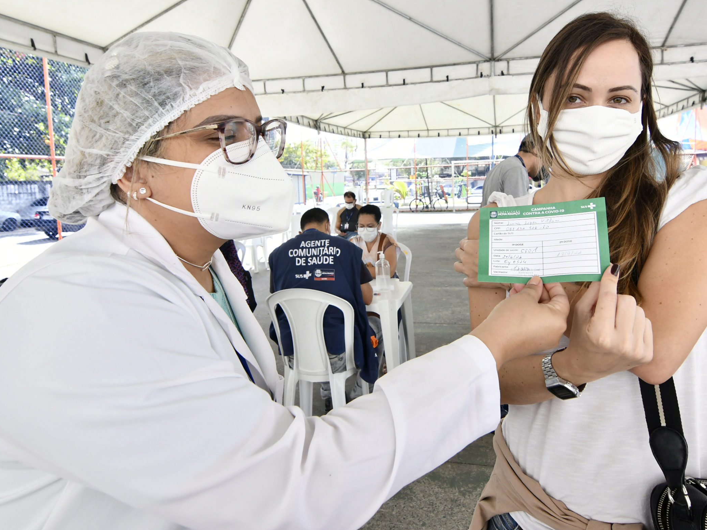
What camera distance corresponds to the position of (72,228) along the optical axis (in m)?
10.0

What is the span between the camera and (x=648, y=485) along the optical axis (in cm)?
91

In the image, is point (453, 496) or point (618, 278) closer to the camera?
point (618, 278)

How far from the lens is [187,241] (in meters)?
1.13

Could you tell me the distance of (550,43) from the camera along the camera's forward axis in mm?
993

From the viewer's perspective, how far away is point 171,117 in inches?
41.9

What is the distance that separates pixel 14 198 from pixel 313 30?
783cm

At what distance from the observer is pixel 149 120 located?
1.06 m

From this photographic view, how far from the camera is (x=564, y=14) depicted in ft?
15.7

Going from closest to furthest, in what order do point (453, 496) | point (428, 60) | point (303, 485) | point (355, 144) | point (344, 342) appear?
point (303, 485) → point (453, 496) → point (344, 342) → point (428, 60) → point (355, 144)

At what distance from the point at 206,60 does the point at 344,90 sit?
219 inches

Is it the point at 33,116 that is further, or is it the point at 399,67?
the point at 33,116

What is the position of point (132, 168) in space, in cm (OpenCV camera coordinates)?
(-54, -24, 109)

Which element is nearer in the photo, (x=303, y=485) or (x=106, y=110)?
(x=303, y=485)

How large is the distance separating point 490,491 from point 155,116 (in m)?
1.26

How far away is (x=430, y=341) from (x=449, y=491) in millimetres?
2412

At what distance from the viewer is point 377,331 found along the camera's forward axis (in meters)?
3.90

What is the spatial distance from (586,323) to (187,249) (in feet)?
3.09

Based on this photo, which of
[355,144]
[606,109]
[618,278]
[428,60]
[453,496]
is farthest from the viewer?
[355,144]

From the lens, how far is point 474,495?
259cm

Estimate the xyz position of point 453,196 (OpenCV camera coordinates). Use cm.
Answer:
(527, -361, 2269)

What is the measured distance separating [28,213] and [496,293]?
11.6 m

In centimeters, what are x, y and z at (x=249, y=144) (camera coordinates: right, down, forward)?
(-27, -31, 114)
